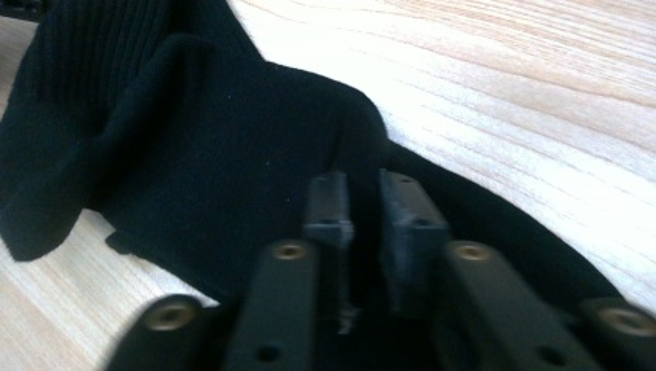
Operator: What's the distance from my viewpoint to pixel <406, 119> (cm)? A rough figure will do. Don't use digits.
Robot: Twelve centimetres
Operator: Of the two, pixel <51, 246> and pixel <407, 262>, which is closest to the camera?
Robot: Pixel <407, 262>
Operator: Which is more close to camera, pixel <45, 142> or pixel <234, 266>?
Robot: Pixel <234, 266>
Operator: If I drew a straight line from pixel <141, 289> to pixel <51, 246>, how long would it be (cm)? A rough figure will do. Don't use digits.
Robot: Four centimetres
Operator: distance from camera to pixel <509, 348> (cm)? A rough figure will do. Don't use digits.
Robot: Five centimetres
